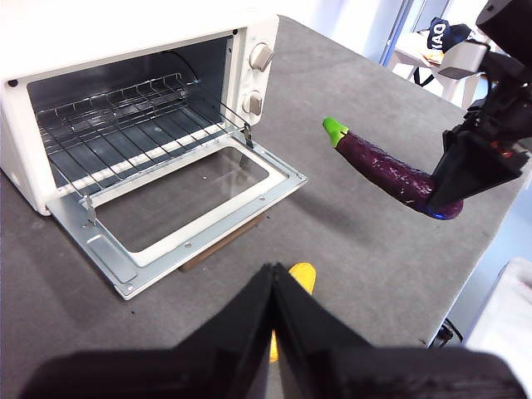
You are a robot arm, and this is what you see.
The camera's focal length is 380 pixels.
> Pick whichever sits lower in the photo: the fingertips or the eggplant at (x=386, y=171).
The fingertips are lower in the photo.
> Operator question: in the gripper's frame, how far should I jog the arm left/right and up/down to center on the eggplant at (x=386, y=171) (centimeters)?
Go 11.9cm right and 4.0cm down.
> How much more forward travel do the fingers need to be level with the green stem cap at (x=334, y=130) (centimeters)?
Around 33.1cm to go.
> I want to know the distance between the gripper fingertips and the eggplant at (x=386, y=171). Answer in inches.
Roughly 11.9in.
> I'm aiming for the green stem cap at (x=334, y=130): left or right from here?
The answer is right.
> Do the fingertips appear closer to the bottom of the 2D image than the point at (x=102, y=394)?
No.
